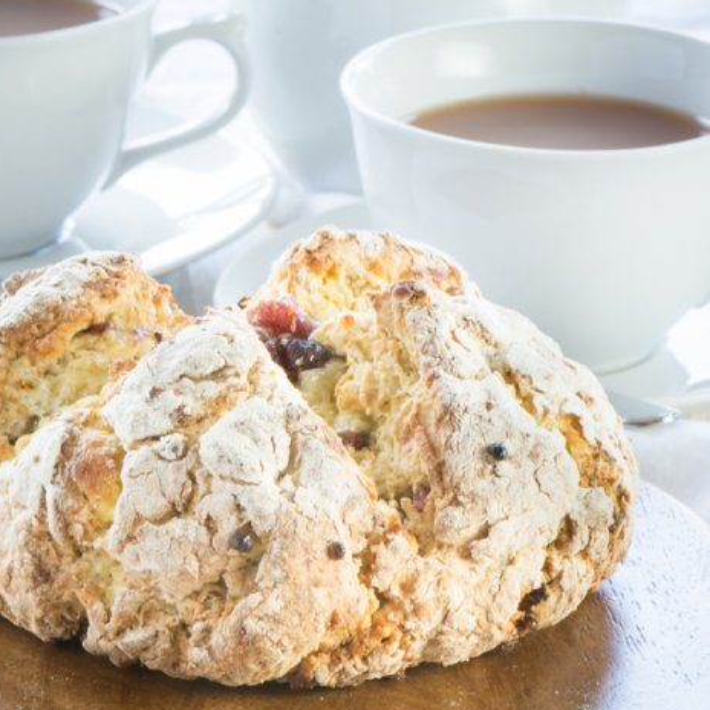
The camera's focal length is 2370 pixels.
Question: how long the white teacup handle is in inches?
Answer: 2.4 inches

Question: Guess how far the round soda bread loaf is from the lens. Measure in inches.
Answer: 16.0 inches

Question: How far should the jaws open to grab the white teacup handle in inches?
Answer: 1.1 inches

